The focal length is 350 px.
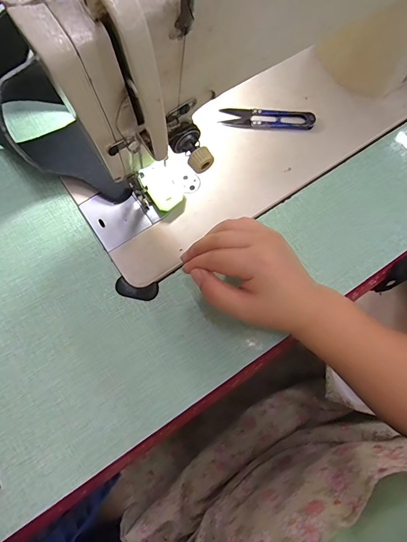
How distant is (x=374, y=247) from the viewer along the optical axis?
36.4cm

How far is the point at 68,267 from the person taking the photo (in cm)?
36.1

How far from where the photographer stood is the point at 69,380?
0.335 meters

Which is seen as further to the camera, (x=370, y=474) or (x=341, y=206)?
(x=341, y=206)

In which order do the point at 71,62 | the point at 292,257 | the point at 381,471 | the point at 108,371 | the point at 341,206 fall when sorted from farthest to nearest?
the point at 341,206 → the point at 108,371 → the point at 292,257 → the point at 381,471 → the point at 71,62

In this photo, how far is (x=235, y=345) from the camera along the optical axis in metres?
0.343

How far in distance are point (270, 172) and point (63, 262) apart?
24.0cm

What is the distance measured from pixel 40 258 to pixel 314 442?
0.393m

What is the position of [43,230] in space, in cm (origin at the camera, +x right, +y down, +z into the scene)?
(-17.0, -4.3, 37.1)

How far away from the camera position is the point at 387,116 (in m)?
0.399

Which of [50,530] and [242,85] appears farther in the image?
[50,530]

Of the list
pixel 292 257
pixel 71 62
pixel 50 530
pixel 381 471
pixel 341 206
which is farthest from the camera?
pixel 50 530

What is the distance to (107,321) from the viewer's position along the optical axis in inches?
13.65

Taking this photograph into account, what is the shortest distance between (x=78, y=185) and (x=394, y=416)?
391 mm

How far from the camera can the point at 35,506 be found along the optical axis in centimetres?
31.1

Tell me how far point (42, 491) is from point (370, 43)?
0.517m

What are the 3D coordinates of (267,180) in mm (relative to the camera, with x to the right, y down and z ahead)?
(70, -98, 382)

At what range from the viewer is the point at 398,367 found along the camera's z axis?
0.313 m

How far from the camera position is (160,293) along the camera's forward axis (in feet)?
1.164

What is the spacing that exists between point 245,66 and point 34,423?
347 mm

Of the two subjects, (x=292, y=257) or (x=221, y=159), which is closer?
(x=292, y=257)

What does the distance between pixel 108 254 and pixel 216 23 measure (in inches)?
9.21

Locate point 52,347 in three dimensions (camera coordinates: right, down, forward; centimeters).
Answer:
(-14.7, 7.4, 34.1)
